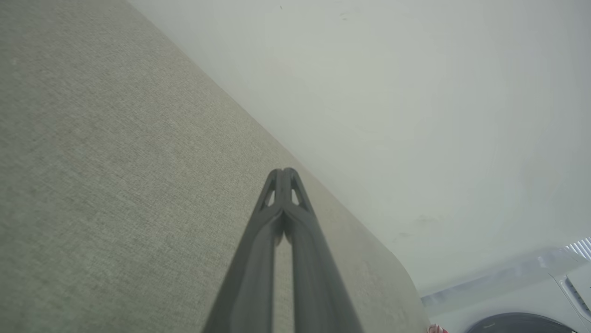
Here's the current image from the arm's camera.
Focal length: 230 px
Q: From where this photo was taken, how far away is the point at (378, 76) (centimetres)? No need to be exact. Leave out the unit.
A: 55
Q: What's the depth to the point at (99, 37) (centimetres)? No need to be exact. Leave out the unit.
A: 24
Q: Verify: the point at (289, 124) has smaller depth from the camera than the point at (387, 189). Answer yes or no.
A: yes
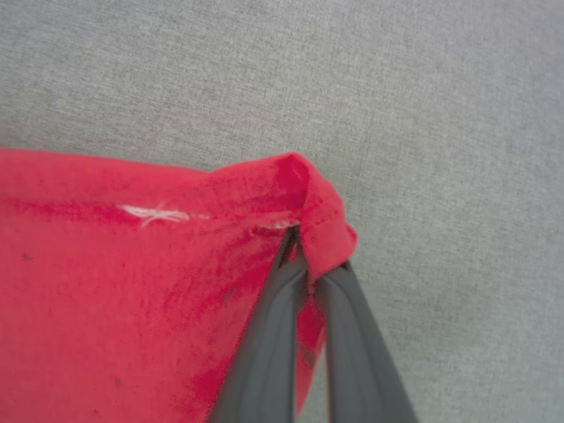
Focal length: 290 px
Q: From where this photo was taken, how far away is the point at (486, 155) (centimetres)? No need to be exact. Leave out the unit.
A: 16
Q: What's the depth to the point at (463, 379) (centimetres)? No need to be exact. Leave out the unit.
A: 15
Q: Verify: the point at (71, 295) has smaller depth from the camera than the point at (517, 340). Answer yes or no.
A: yes
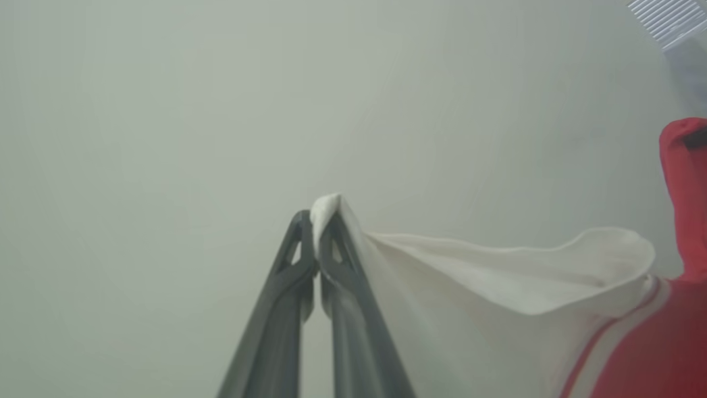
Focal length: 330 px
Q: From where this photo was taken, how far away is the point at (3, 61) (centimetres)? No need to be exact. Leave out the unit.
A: 47
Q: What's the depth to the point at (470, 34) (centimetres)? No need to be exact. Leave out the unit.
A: 60
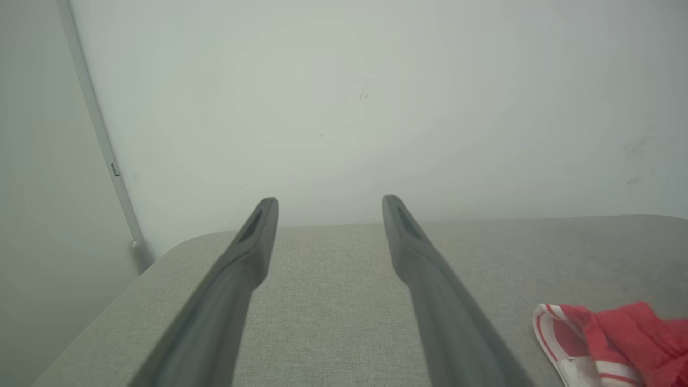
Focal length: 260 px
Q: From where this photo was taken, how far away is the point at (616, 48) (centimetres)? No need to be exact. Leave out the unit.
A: 58
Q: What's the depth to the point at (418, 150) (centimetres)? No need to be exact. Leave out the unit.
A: 66
